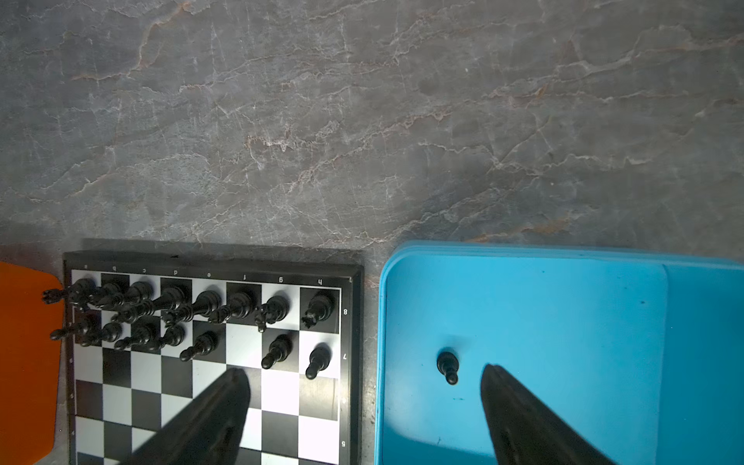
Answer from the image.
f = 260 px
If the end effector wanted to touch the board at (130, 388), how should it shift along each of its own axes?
Left 20.3 centimetres; down 13.1 centimetres; forward 8.6 centimetres.
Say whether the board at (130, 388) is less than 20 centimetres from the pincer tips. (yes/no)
No.
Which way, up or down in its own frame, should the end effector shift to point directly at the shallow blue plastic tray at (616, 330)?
Down.
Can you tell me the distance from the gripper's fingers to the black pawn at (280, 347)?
Roughly 12.1 centimetres.
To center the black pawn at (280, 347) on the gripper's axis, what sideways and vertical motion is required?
Left 6.0 centimetres; down 7.3 centimetres.
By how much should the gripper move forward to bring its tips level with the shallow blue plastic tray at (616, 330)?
Roughly 6.4 centimetres.
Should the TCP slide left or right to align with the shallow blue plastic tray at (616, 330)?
Right.
